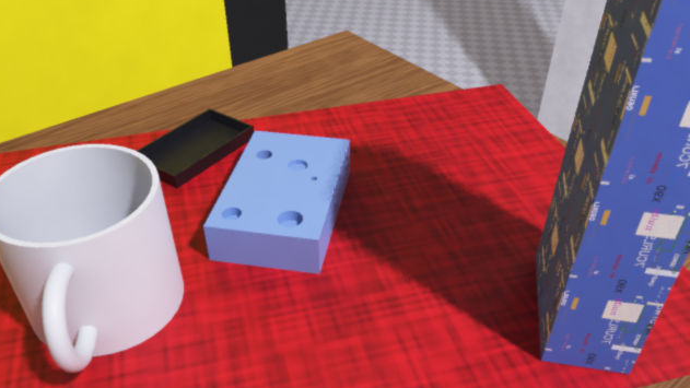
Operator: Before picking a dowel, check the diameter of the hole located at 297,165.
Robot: 1.4 centimeters
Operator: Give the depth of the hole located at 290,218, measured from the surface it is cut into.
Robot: 0.8 centimeters
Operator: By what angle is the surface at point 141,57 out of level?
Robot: 90°
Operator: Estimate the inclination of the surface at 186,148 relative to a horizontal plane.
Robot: 0°
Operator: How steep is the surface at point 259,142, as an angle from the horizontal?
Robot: 0°
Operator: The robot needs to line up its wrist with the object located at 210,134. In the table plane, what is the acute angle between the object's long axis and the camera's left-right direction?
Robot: 55°
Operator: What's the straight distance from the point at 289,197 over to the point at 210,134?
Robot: 14.3 centimeters
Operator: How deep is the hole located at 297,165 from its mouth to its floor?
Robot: 0.3 centimeters
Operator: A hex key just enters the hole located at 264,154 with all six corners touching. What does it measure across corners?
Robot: 1.1 centimeters
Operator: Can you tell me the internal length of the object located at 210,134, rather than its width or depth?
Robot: 8.2 centimeters
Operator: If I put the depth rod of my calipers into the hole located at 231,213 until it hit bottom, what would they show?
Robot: 0.6 centimeters
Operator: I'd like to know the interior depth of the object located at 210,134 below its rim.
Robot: 1.0 centimeters
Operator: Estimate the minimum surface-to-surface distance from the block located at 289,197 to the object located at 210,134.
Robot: 2.6 centimeters
